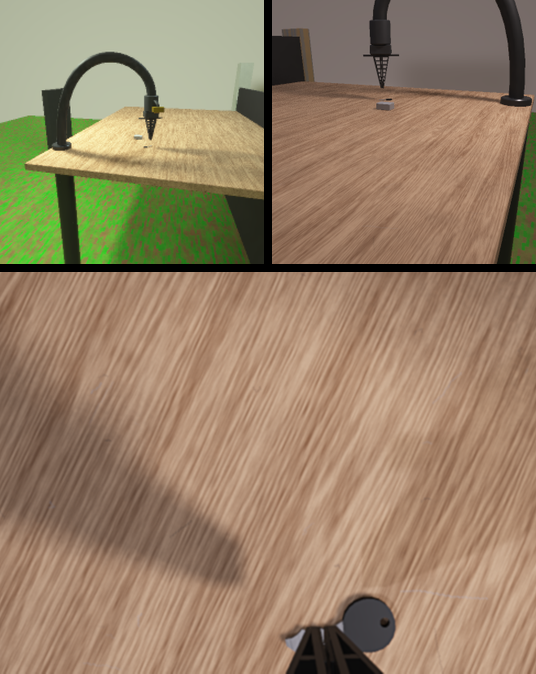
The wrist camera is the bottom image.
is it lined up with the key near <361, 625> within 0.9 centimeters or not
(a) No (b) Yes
(a)

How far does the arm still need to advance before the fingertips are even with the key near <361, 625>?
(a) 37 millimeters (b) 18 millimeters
(a)

